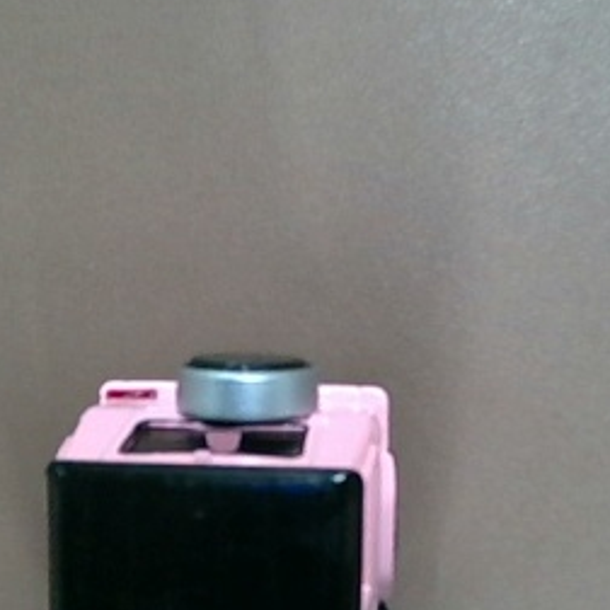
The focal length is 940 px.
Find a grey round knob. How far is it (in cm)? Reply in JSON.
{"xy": [223, 386], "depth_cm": 13.2}
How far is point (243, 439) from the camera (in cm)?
13.0
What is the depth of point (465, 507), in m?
0.175
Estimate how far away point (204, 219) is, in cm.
17.3
